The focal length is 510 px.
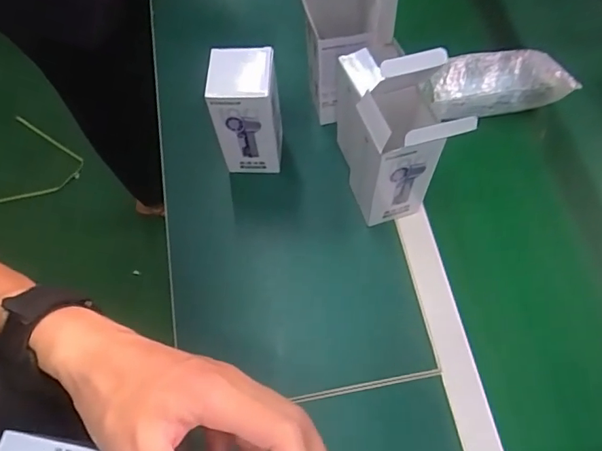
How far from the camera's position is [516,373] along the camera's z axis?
0.77m

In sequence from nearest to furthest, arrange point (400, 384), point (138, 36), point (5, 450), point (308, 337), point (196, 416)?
point (196, 416)
point (5, 450)
point (400, 384)
point (308, 337)
point (138, 36)

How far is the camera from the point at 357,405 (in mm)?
581

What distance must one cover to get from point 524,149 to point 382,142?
319 millimetres

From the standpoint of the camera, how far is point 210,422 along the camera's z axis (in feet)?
0.81

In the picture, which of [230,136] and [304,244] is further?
[304,244]

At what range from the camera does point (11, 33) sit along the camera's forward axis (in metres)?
0.91

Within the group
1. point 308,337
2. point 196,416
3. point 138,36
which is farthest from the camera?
point 138,36

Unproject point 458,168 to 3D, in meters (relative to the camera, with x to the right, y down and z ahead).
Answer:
(0.232, -0.084, 0.756)

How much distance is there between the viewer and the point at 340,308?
768 millimetres

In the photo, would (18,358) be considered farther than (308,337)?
No

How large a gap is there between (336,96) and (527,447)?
0.58 metres

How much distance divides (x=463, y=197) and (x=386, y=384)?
0.30m

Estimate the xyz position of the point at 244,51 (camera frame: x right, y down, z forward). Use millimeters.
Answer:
(-66, -202, 596)

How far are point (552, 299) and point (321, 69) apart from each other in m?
0.46

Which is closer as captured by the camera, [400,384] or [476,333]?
[400,384]

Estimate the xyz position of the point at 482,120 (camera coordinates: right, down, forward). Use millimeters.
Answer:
(269, -155, 759)

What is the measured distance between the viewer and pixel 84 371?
0.842ft

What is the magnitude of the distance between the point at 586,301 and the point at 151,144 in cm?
77.2

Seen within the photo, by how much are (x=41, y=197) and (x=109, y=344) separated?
1.53 m

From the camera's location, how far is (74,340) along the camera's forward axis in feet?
0.89

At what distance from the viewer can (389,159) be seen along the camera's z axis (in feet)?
1.78

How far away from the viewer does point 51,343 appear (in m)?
0.27
